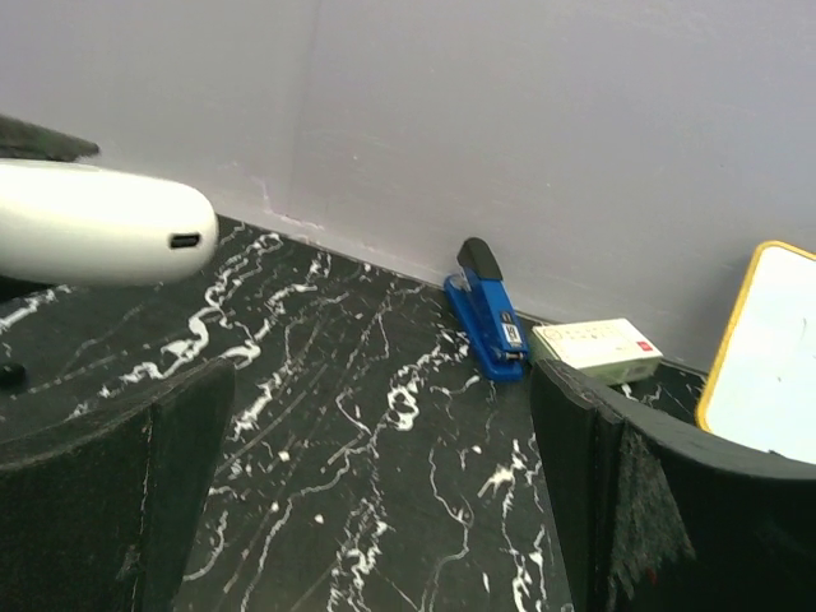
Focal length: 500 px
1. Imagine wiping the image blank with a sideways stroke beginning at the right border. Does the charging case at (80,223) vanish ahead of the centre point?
no
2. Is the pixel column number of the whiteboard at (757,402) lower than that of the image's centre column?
no
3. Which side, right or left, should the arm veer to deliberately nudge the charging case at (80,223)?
left
